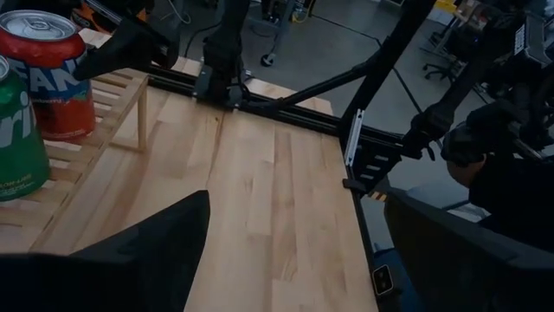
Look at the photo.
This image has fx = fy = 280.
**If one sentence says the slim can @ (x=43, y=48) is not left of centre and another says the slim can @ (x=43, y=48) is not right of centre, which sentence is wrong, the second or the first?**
the first

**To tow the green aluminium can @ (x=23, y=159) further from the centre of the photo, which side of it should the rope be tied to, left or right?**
left

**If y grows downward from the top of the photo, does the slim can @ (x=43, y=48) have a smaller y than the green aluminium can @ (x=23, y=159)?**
yes

